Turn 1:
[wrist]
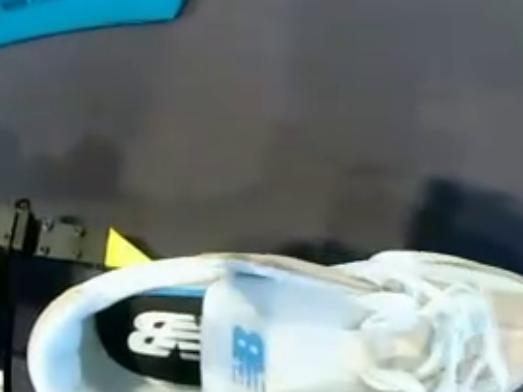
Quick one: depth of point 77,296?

0.166 metres

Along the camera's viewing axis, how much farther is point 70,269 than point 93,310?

0.050 metres

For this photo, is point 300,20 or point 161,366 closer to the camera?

point 161,366

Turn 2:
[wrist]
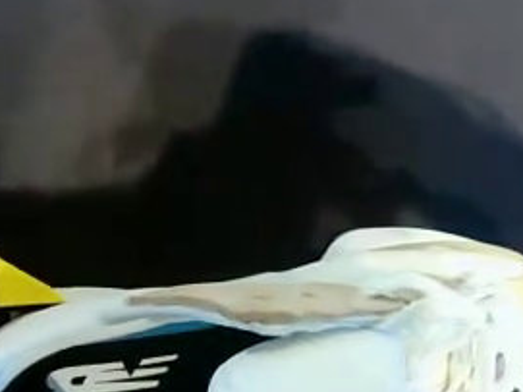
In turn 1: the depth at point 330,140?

0.272 metres

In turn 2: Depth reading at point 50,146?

0.182 metres

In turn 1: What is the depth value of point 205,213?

0.265 metres

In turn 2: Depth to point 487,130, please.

0.231 metres

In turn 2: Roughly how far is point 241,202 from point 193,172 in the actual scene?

0.028 metres

